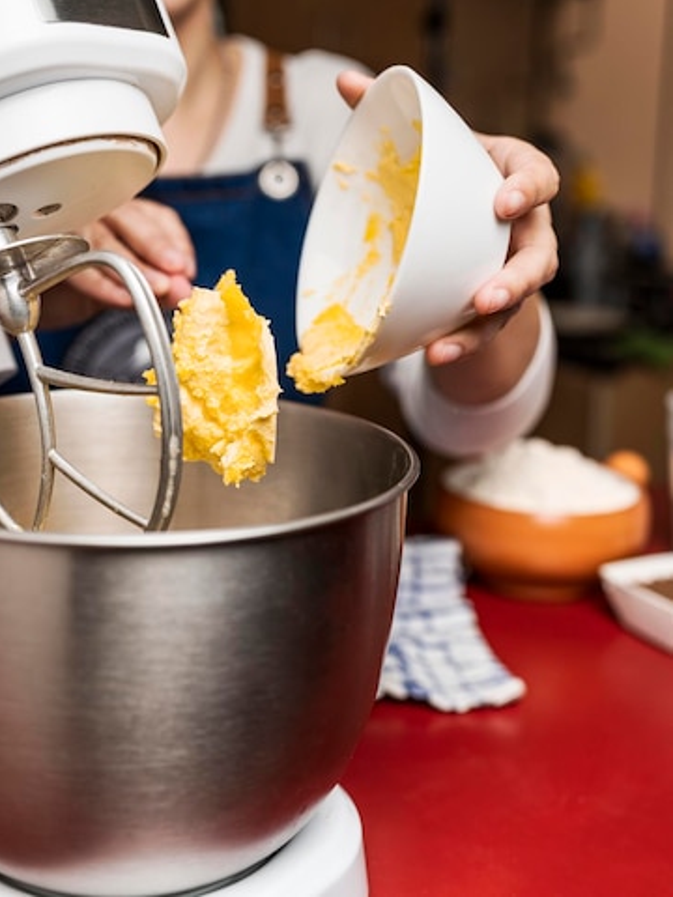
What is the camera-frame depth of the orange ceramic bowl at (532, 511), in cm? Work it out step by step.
Edge pixels: (439, 520), (651, 520)
True size parallel to the image plane ≈ 17.0 cm
Size in the image = 651 − 439 = 212 px
Focal length ≈ 1100 px
Depth = focal length × true size ÷ size in the image = 1100 × 17.0 ÷ 212 = 88.2 cm
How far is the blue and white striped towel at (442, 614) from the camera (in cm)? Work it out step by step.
Edge pixels: (451, 539), (451, 713)
True size parallel to the image plane ≈ 12.4 cm
Size in the image = 713 − 539 = 174 px
Depth = focal length × true size ÷ size in the image = 1100 × 12.4 ÷ 174 = 78.4 cm
